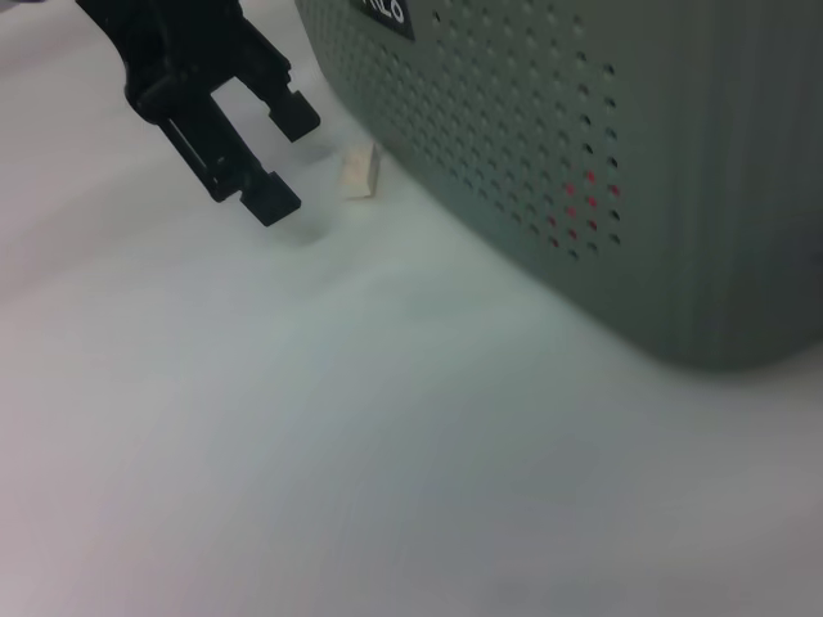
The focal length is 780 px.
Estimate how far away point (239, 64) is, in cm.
34.9
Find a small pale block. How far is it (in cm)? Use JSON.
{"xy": [361, 160], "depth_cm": 39.4}
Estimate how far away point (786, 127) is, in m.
0.19
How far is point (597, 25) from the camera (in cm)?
19.9
